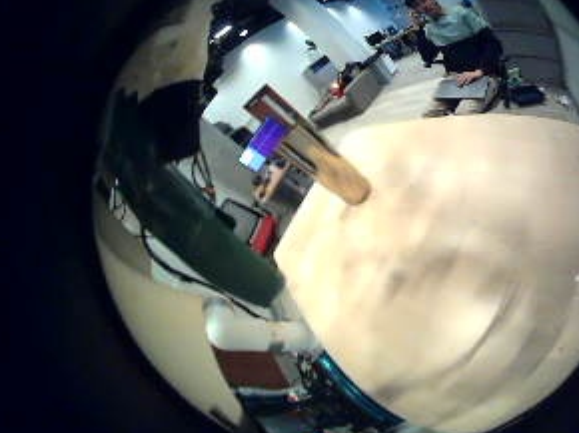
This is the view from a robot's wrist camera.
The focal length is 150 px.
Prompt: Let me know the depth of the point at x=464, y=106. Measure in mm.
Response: 220

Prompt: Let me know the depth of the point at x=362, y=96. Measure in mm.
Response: 1928

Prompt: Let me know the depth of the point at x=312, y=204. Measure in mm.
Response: 663

